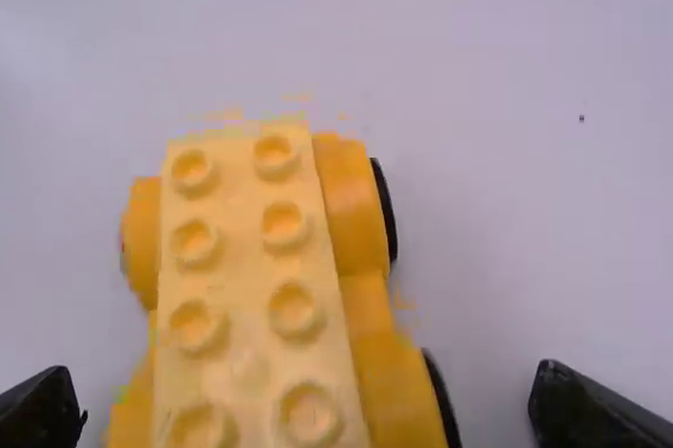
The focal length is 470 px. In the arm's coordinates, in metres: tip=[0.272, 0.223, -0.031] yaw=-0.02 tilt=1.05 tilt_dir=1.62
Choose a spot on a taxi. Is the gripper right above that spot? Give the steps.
Taxi: at (258, 320)
Spot straight below the gripper: (304, 390)
Error right in the image ≈ -0.004 m
Error up in the image ≈ 0.004 m
Image right, in the arm's axes = (cos(yaw), sin(yaw)) = (cos(-0.02), sin(-0.02)) = (1.000, -0.020)
Image up, in the arm's axes = (-sin(yaw), cos(yaw)) = (0.020, 1.000)
Move = error right × image right + error up × image up = -0.004 × (1.000, -0.020) + 0.004 × (0.020, 1.000) = (-0.004, 0.004) m
New position = tip + move = (0.272, 0.223) + (-0.004, 0.004) = (0.268, 0.227) m
Distance to move = √((-0.004)² + 0.004²) = 0.006 m
Lined up (within 0.02 m)? 0.006 < 0.02, so yes
